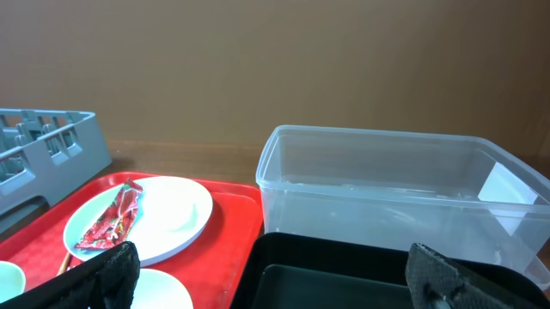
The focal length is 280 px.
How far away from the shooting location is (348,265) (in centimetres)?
30.7

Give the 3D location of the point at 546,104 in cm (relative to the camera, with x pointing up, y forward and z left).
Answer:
(9.7, 54.1, -53.5)

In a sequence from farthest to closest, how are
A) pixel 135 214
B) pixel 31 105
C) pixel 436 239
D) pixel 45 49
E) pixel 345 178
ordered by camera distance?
pixel 31 105 > pixel 45 49 > pixel 345 178 > pixel 135 214 > pixel 436 239

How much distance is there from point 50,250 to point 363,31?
59.4 centimetres

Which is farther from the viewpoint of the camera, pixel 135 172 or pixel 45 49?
pixel 45 49

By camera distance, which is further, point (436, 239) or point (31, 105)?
point (31, 105)

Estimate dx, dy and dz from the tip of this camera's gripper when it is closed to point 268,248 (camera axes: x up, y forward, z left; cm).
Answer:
(-7.2, 22.0, 0.4)

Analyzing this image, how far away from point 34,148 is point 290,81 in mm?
441

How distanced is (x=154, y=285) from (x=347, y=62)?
1.612 ft

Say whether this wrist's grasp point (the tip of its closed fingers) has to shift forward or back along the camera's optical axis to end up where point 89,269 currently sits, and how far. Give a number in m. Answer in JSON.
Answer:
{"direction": "back", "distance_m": 0.024}

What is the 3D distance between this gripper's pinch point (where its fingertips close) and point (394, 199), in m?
0.216

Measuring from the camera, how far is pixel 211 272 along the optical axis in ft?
1.031

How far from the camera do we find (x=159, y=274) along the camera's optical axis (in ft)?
0.829

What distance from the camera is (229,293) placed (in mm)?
289

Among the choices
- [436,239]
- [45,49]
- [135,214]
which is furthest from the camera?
[45,49]

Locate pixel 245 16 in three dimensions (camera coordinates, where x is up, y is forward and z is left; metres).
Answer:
(0.261, 0.528, 0.051)

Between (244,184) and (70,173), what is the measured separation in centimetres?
29.0

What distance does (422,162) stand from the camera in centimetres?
43.1

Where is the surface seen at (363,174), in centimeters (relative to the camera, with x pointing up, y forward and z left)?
(-3.4, 46.1, -15.2)

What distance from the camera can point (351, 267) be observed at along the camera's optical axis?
307 millimetres

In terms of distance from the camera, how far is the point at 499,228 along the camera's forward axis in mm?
279

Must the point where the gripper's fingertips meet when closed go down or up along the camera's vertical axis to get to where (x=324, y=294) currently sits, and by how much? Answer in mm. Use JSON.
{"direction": "down", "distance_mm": 112}

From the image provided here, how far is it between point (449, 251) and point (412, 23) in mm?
404

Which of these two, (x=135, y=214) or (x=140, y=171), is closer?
(x=135, y=214)

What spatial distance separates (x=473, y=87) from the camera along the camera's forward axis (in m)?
0.543

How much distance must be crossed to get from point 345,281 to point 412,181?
0.752 feet

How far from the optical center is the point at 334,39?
20.90 inches
